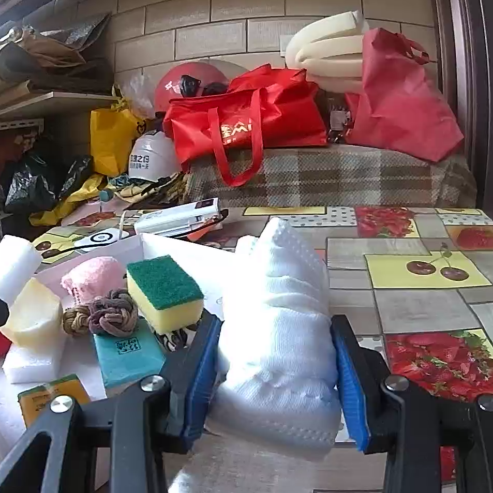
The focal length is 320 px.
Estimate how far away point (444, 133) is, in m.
0.613
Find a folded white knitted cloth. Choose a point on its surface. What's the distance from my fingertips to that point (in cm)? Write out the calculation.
Where the fingertips would meet: pixel (277, 328), depth ≈ 12.9 cm
Folded white knitted cloth: pixel (283, 330), depth ≈ 9.6 cm
Ahead = object depth - fingertip depth = 9.6 - 12.9 = -3.3 cm
Right of the fingertips ≈ 0.2 cm
Down from the fingertips ≈ -0.9 cm
Straight-line distance = sqrt(ahead^2 + right^2 + down^2) = sqrt((-3.3)^2 + 0.2^2 + (-0.9)^2) = 3.4 cm
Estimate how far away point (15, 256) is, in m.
0.164
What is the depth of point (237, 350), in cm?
9.3
